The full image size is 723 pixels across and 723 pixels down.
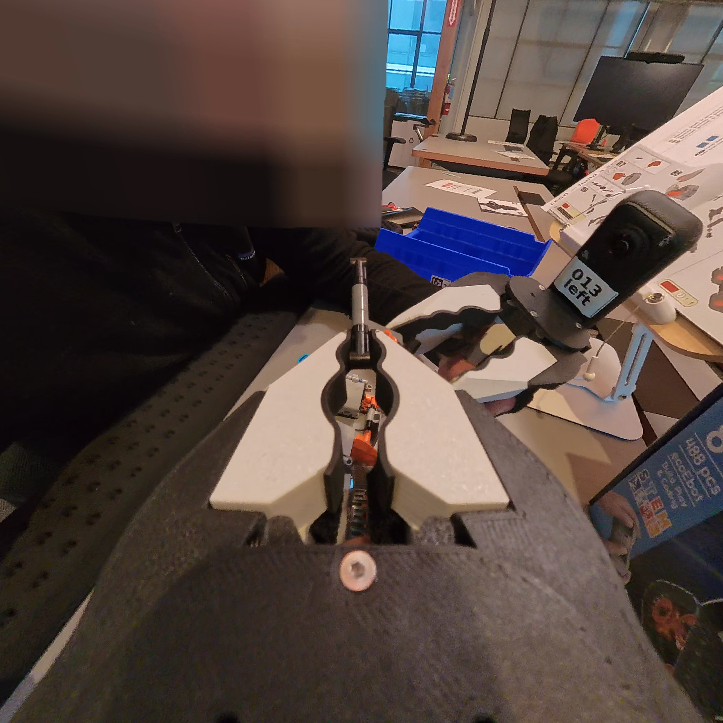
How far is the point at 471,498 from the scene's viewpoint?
6.4 cm

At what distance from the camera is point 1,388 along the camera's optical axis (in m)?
0.21

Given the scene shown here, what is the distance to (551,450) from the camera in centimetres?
35.8

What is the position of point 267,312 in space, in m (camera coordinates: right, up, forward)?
(-0.150, 0.078, 0.484)

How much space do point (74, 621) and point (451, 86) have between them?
5700 millimetres

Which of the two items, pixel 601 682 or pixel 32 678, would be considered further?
pixel 32 678

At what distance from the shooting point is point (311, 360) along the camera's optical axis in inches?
4.30

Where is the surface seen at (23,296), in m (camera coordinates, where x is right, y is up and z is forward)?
(-0.242, 0.047, 0.217)

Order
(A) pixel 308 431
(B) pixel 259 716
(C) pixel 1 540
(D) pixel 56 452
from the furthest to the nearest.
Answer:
1. (D) pixel 56 452
2. (C) pixel 1 540
3. (A) pixel 308 431
4. (B) pixel 259 716

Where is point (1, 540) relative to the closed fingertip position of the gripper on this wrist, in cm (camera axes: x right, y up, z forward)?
(-27.6, -15.2, 8.0)

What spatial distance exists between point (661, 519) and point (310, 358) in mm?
289

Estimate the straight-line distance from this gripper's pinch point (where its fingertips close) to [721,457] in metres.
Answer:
0.24

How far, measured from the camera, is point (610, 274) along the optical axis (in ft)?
0.66

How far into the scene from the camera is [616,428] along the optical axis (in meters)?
0.39

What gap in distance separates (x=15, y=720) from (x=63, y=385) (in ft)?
0.98

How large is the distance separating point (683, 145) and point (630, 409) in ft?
1.13

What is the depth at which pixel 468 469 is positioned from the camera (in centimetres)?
7.1

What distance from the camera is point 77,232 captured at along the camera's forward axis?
0.787ft

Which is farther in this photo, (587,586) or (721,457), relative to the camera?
(721,457)

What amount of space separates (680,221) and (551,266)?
0.69 meters

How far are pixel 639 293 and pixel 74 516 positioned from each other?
1.766 feet

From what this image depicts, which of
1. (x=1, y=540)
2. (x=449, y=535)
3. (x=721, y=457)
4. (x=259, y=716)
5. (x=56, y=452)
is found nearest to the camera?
(x=259, y=716)

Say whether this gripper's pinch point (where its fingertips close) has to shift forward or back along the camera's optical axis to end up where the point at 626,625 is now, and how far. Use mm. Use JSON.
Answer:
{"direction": "back", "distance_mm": 105}

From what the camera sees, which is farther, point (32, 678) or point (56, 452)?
point (56, 452)

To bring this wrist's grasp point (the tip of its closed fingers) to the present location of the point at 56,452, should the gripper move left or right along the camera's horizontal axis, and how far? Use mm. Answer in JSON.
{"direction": "left", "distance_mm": 311}

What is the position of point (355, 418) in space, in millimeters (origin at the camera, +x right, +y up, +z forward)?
(-7, -69, 368)

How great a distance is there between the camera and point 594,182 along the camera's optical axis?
0.46 m
